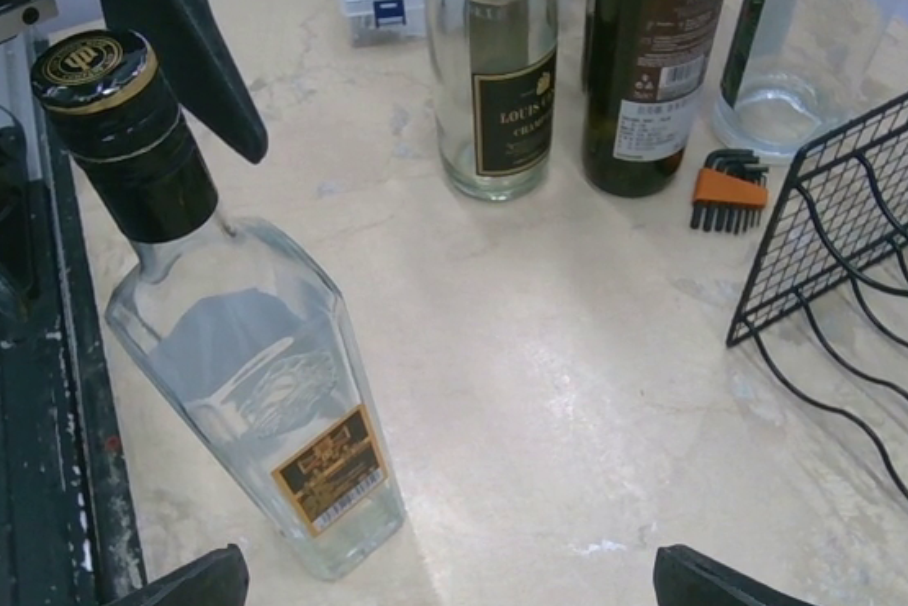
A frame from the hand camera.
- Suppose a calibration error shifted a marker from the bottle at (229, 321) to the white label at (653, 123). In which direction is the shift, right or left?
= right
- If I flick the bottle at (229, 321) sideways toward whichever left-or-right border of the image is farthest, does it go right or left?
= right
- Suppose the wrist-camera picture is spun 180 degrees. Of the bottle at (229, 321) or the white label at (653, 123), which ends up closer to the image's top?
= the bottle
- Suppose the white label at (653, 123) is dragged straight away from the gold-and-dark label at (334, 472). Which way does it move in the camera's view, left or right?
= right
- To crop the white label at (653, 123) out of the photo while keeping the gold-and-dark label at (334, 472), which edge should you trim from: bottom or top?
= top
